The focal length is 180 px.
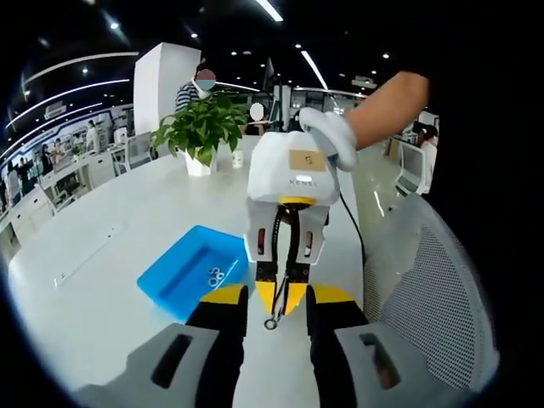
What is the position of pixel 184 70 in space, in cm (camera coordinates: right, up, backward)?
(-168.4, 249.7, -232.8)

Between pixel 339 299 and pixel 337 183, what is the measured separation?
0.078m

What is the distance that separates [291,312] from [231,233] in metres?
0.222

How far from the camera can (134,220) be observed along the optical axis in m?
0.399

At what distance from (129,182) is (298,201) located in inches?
35.42

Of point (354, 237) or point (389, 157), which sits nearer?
point (354, 237)

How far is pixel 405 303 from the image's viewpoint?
186mm

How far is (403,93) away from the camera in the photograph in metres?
0.178

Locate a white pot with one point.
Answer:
(197,164)

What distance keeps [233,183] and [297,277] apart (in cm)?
52.2

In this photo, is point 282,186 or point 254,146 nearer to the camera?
point 282,186

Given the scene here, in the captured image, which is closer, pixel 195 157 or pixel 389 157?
pixel 195 157

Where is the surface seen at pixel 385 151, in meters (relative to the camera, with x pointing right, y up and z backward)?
(3.239, 1.568, -4.406)

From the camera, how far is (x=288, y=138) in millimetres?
122

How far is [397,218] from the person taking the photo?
29.5cm

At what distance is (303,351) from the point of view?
0.572 feet

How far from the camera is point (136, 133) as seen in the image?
2551mm

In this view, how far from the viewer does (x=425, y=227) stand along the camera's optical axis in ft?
0.724
